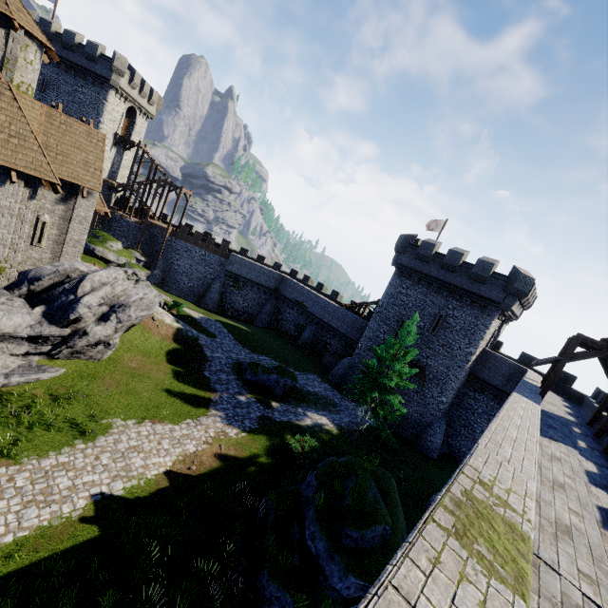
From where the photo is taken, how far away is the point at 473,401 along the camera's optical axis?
2772 cm

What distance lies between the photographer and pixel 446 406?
27.1 m

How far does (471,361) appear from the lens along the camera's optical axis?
26.1m

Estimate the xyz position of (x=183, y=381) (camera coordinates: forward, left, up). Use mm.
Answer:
(21266, 8407, -5416)

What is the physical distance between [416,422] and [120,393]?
941 inches

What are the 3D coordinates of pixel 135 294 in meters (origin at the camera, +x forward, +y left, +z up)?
(17.12, 9.50, 0.51)

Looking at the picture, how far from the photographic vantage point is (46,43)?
15469 millimetres

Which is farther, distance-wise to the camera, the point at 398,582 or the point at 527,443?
the point at 527,443

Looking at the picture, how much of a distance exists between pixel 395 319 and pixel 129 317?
22.9 m

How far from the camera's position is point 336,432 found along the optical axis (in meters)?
23.4

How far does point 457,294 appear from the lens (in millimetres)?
26875

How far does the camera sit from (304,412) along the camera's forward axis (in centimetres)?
2409

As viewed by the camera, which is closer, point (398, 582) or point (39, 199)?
point (398, 582)

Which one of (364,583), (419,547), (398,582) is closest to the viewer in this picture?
(398,582)

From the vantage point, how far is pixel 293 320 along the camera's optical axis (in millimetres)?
42875

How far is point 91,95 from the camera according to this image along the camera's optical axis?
1403 inches

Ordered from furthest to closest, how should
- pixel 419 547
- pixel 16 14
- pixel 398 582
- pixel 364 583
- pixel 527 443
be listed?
pixel 16 14 → pixel 364 583 → pixel 527 443 → pixel 419 547 → pixel 398 582

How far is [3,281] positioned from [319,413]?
2150 centimetres

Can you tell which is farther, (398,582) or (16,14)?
(16,14)

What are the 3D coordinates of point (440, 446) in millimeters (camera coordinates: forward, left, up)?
(26844, -12038, -12625)

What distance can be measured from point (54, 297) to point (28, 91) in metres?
11.0

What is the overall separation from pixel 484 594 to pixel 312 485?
1366 cm

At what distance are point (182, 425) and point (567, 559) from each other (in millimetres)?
16997
